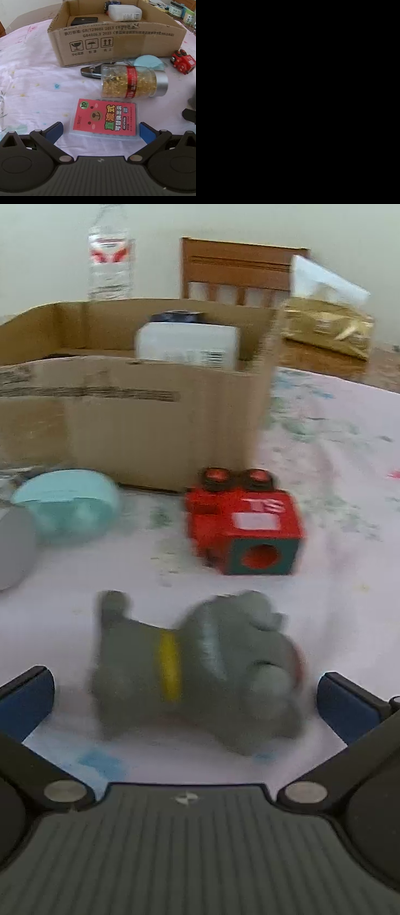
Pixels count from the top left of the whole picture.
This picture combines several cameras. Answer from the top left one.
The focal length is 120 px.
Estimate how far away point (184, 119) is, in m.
0.151
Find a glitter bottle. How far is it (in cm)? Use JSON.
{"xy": [134, 81], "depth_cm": 13.8}
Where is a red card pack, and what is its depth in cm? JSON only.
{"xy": [104, 118], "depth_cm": 14.5}
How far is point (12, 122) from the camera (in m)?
0.145
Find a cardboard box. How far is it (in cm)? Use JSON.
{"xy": [118, 40], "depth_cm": 17.2}
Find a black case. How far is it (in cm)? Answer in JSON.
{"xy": [84, 20], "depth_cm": 26.6}
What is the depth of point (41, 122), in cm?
15.1
